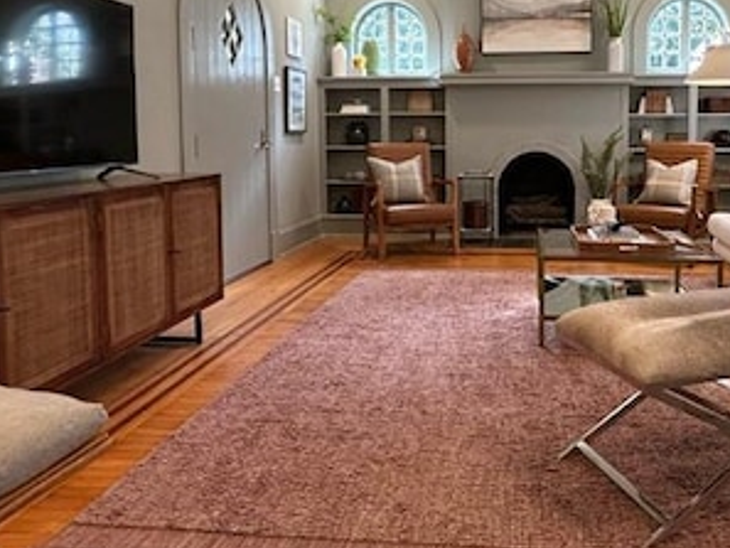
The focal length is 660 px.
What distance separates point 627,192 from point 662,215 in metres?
1.14

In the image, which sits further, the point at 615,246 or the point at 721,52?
the point at 721,52

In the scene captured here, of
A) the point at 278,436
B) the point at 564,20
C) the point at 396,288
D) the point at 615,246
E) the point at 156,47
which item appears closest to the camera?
the point at 278,436

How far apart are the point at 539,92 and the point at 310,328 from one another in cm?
334

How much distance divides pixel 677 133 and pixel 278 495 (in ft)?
17.3

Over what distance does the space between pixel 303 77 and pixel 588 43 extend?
8.57 ft

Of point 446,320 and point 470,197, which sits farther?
point 470,197

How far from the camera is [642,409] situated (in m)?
2.40

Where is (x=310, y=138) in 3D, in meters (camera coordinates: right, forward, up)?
(-0.45, 6.15, 1.28)

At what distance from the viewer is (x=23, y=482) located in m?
1.28

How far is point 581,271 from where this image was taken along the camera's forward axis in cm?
445

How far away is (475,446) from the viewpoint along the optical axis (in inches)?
87.1

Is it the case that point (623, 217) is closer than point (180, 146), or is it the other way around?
point (180, 146)

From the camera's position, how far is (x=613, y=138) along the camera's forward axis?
5425mm

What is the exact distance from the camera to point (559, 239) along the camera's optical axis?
340 cm

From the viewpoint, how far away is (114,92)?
3003mm

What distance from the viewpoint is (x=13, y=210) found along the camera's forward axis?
2238mm

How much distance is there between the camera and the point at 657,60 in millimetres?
5833

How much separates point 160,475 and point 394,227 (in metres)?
3.37

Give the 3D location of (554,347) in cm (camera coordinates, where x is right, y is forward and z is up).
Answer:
(90, 306, -33)

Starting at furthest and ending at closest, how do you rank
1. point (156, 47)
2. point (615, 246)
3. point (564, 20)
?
point (564, 20) > point (156, 47) > point (615, 246)

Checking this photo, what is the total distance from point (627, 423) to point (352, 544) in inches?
41.7

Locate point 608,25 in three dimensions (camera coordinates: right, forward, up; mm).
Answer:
(2239, 5515, 2280)
